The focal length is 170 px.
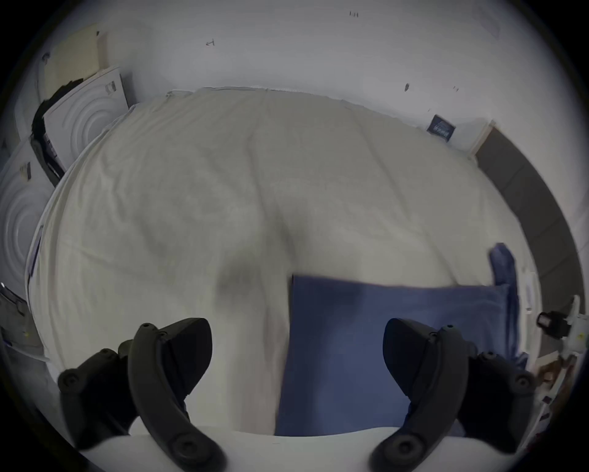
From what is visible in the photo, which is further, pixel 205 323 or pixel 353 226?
pixel 353 226

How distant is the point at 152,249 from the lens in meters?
0.16

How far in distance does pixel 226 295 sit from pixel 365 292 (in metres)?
0.14

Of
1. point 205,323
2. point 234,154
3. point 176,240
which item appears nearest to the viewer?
point 205,323

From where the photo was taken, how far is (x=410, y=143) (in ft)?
1.38

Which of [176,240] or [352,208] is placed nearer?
[176,240]

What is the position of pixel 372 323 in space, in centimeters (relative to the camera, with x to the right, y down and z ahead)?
(7.8, 8.8, 15.2)

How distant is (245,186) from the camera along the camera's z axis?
0.718 ft

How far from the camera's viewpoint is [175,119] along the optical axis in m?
0.33

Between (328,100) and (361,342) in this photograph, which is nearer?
(361,342)

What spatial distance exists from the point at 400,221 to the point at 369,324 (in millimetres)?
156

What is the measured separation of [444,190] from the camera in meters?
0.31

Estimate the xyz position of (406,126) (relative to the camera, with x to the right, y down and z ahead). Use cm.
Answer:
(47.2, -46.8, 54.4)

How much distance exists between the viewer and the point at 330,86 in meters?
0.60

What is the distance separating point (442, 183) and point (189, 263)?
53.4 cm

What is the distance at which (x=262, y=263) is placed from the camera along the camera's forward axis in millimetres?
170

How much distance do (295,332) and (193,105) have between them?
2.138ft

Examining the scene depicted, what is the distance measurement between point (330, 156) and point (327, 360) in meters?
0.30

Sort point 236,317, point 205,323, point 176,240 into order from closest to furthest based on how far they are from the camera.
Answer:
point 205,323, point 236,317, point 176,240

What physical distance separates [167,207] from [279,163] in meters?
0.17

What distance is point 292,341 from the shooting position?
0.14m

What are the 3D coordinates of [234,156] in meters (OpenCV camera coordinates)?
(-0.096, -0.127, 0.249)

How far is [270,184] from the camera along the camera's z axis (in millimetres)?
226
